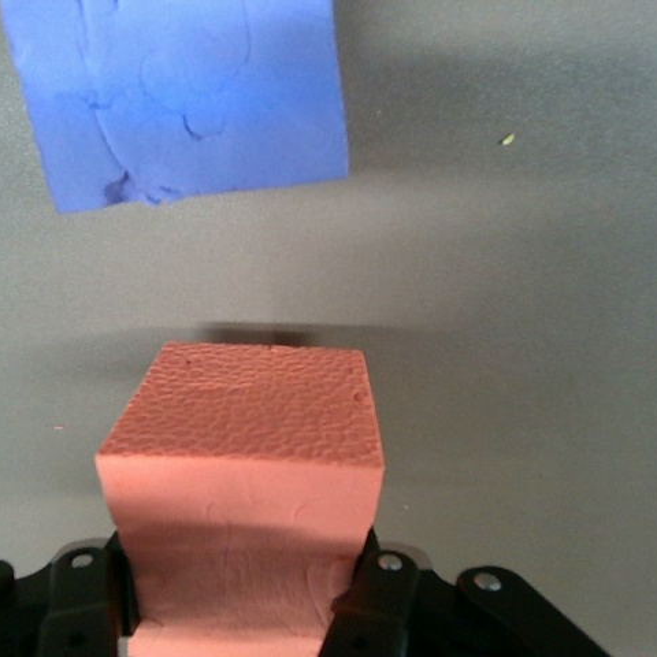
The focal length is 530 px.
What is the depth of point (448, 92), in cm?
15.1
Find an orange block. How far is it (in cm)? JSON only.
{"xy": [241, 459], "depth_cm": 10.8}
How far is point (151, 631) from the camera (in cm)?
12.9
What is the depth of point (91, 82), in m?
0.098
